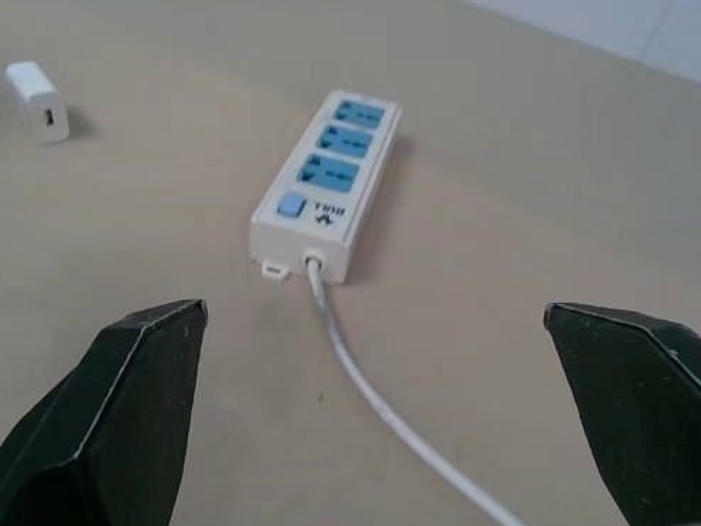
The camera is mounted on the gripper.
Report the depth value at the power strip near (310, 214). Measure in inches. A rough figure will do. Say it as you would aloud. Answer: Twelve inches.
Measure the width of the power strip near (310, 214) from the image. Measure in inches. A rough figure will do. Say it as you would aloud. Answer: Two inches.
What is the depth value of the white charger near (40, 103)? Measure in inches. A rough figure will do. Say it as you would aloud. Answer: Fourteen inches.
